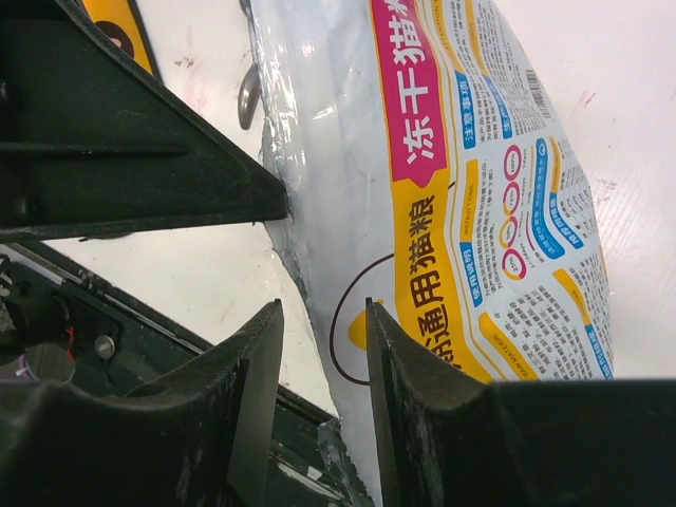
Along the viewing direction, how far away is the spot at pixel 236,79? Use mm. ~450 millimeters
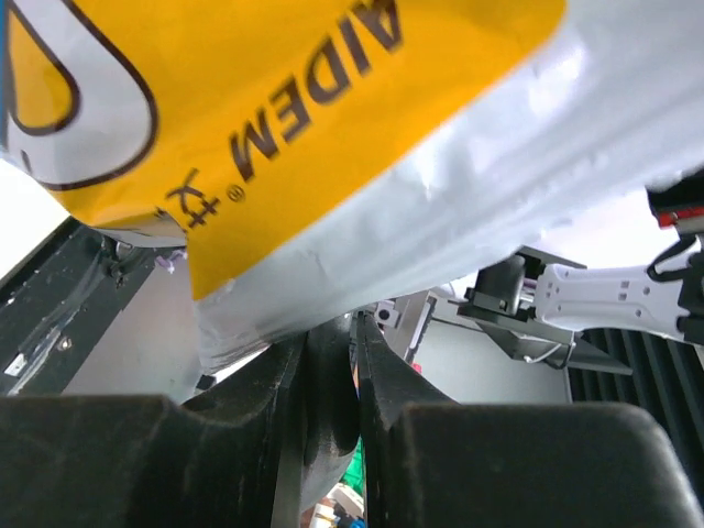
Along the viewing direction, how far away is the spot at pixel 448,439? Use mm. ~32 millimeters
